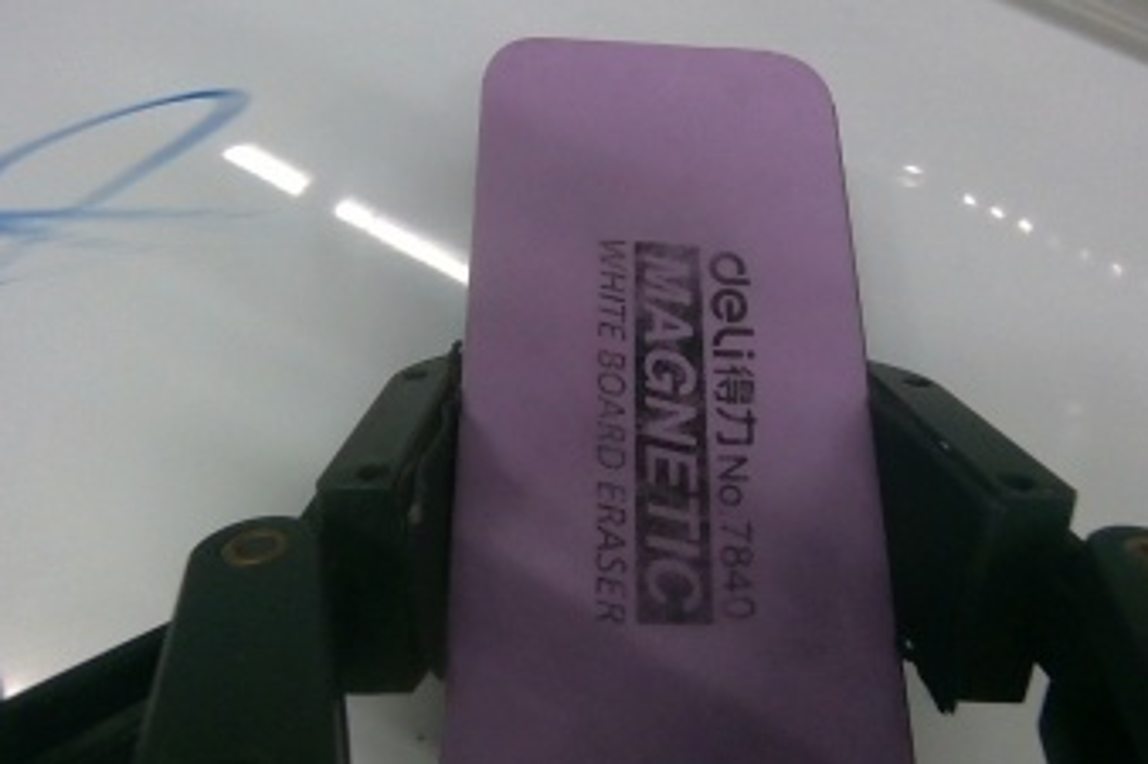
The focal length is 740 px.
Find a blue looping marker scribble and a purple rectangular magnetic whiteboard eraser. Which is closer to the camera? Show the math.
Blue looping marker scribble: at (22, 225), depth ≈ 11.9 cm
Purple rectangular magnetic whiteboard eraser: at (670, 619), depth ≈ 7.3 cm
Comparison: 7.3 < 11.9
Answer: purple rectangular magnetic whiteboard eraser
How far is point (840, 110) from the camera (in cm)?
14.2
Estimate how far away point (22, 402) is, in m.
0.11
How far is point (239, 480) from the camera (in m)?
0.11
